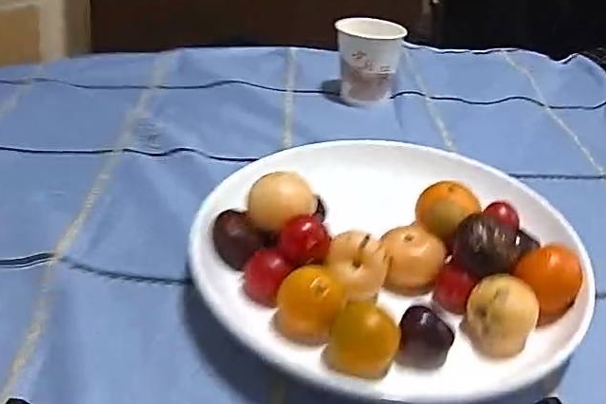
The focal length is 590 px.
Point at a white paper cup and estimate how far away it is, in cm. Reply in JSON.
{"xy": [372, 45], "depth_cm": 55.3}
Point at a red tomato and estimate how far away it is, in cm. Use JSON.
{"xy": [303, 237], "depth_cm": 34.1}
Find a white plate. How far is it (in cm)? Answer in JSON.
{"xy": [372, 186], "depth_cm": 44.8}
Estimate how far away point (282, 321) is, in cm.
31.9
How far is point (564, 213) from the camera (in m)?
0.45
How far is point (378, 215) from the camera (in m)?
0.43
